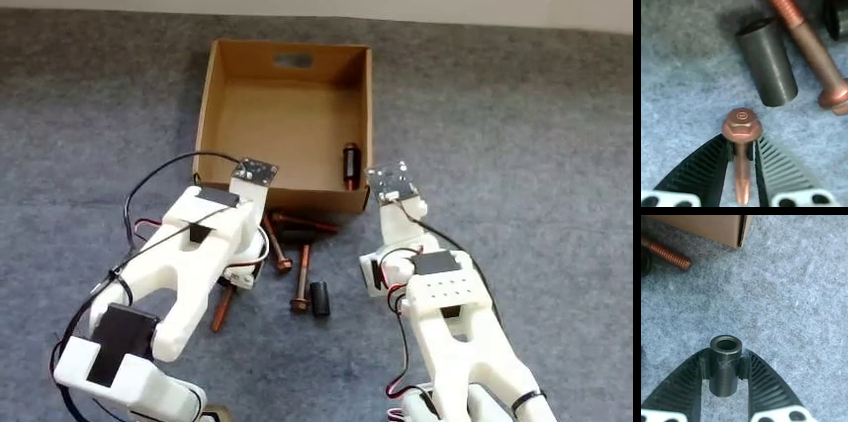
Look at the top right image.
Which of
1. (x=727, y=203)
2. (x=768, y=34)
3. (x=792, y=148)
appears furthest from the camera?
(x=727, y=203)

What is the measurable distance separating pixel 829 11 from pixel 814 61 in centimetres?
2.0

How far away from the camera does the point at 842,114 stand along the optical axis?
99mm

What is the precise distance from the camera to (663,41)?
8.5 centimetres

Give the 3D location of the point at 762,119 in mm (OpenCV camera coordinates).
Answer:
(10, 8, 110)

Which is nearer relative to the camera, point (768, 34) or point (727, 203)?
point (768, 34)

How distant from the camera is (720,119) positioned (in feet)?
0.348

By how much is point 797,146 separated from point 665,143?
0.075 m

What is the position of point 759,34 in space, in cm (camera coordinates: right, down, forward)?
(0.6, -2.6, 7.7)

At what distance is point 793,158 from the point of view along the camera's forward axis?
0.097 m

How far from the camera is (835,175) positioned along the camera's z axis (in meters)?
0.132

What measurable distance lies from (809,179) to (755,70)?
51 millimetres

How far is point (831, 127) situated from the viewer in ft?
0.371

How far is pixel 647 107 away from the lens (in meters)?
0.101

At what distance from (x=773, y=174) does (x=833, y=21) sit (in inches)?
2.62

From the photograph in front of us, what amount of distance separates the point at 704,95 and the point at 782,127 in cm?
4.6

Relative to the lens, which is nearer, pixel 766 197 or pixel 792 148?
pixel 766 197

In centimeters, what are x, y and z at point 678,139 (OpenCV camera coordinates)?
(-3.5, 2.0, 11.1)

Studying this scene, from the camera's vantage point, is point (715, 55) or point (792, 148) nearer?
point (715, 55)

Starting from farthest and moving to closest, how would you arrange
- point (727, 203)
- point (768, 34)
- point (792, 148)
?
point (727, 203)
point (792, 148)
point (768, 34)

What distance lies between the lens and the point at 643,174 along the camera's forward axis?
4.95 inches

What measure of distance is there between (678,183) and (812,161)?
8.1 centimetres

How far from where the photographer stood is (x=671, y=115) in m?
0.103
